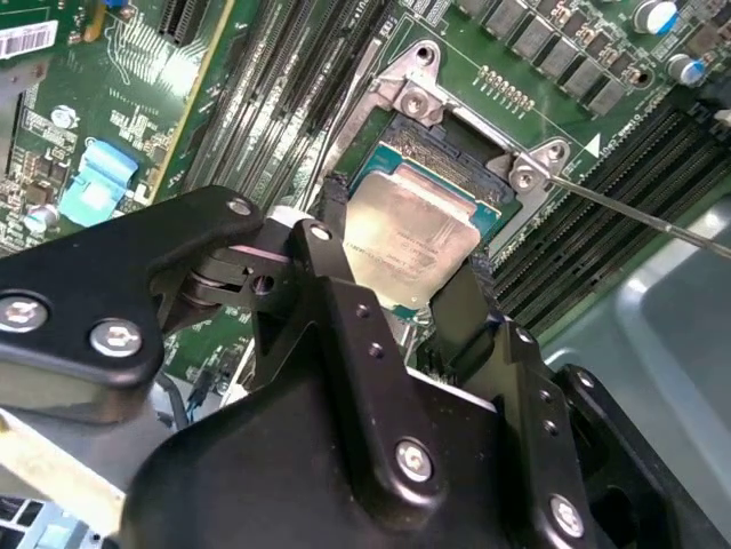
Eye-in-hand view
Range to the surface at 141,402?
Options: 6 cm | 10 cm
6 cm

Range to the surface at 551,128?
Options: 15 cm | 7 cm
15 cm

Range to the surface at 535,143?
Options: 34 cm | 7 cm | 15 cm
15 cm

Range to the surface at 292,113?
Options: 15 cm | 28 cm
15 cm

